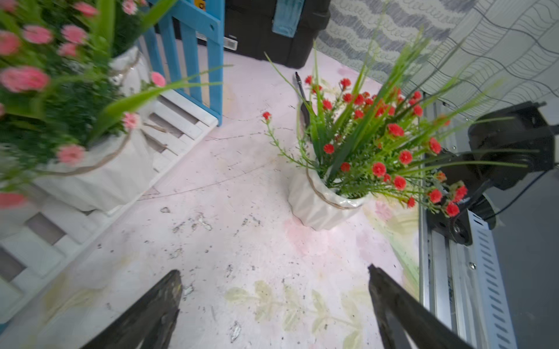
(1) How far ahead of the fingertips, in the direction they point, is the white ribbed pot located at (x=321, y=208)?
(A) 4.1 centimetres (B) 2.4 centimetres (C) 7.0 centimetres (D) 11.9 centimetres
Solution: D
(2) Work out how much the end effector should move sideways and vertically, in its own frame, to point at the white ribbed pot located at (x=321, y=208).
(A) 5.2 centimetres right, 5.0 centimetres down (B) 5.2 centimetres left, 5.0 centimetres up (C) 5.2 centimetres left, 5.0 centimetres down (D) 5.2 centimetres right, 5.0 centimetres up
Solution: A
